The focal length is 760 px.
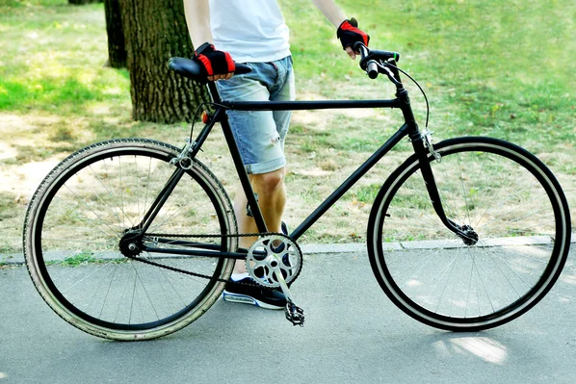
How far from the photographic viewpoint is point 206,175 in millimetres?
3551

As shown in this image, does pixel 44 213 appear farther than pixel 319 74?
No

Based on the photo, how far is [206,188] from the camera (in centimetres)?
358

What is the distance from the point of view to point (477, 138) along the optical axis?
351 cm

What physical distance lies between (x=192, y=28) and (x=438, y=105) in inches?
209

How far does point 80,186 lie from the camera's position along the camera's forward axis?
5.95 m

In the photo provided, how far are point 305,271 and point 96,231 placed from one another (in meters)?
1.51

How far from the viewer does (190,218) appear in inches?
211

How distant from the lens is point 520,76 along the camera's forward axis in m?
9.66

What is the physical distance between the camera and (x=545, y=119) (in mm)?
7723

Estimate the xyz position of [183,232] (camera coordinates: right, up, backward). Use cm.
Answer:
(-71, -27, -519)

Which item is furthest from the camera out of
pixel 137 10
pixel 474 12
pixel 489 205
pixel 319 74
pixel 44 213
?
pixel 474 12

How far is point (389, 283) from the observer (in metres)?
3.75

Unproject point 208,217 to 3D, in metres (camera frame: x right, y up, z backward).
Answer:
(-0.56, -0.18, -5.42)

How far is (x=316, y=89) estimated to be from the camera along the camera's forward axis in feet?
29.4

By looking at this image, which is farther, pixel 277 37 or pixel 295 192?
pixel 295 192

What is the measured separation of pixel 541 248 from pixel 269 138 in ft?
6.70

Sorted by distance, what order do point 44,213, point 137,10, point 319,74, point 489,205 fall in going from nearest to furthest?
point 44,213, point 489,205, point 137,10, point 319,74

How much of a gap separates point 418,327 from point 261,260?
894 mm

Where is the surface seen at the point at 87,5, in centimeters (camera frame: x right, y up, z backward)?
(-434, 404, -1652)

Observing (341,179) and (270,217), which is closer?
(270,217)

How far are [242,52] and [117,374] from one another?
5.30 feet

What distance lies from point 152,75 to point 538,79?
193 inches
